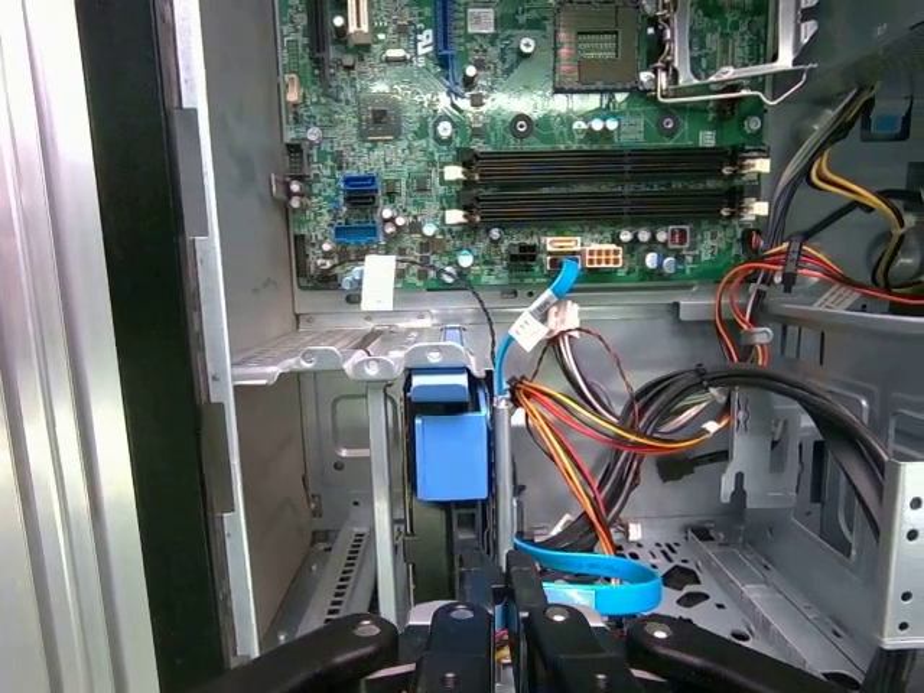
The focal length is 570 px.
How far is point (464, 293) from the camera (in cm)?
30.9
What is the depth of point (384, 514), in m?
0.175
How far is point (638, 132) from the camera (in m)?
0.290
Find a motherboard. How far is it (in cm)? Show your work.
Position in the image: (482, 140)
Edge pixels: (285, 145), (761, 139)
Apparent size = sqrt((761 - 285)**2 + (145 - 139)**2) = 476 px
True size ~ 24.2 cm
Depth = focal length * true size / apparent size = 570 * 24.2 / 476 = 29.0 cm
